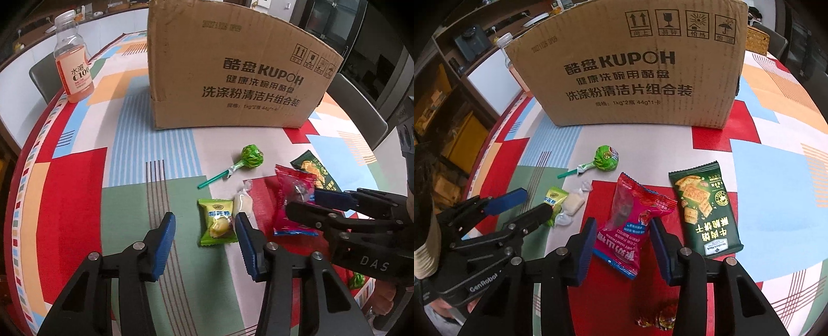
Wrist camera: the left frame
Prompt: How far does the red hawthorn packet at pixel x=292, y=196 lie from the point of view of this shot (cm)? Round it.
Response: 14 cm

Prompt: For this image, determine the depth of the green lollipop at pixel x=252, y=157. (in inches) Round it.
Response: 6 in

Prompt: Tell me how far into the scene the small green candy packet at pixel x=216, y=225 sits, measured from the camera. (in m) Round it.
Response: 0.12 m

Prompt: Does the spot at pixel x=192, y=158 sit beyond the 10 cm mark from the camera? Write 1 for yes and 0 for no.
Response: 1

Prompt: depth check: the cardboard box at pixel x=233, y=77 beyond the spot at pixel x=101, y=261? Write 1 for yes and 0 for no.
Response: 1

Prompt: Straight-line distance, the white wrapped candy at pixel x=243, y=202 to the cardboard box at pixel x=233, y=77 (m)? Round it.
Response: 0.12 m

